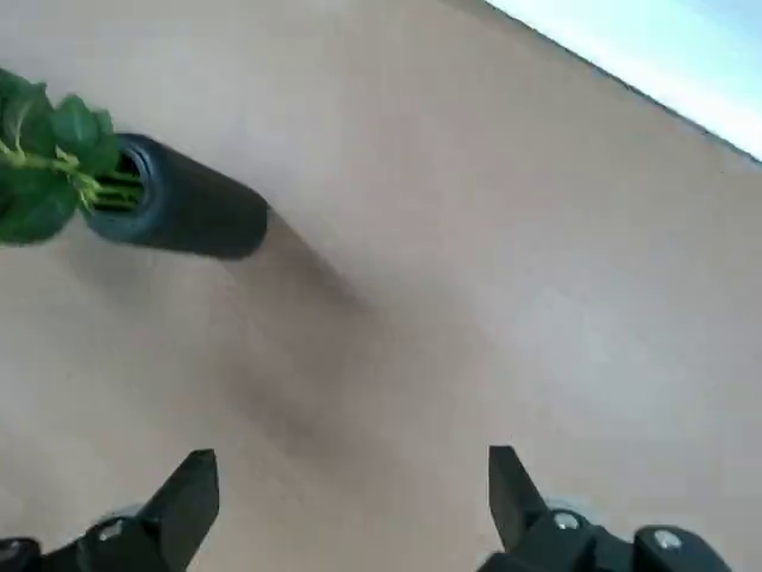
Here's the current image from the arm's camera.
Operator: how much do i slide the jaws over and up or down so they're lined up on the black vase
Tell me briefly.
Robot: Approximately 0.159 m left and 0.095 m up.
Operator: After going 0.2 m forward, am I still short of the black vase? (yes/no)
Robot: Yes.
